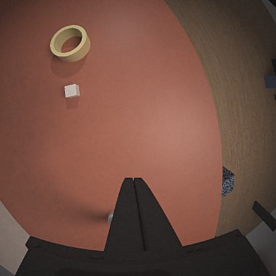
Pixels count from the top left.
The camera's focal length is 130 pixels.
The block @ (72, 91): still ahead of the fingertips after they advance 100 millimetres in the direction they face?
yep
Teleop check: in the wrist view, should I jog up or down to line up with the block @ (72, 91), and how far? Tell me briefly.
104 millimetres up relative to the gripper axis.
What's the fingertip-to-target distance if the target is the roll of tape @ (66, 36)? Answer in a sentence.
It measures 390 millimetres.
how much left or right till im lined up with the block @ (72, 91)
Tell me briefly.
128 millimetres left to line up with the block @ (72, 91).
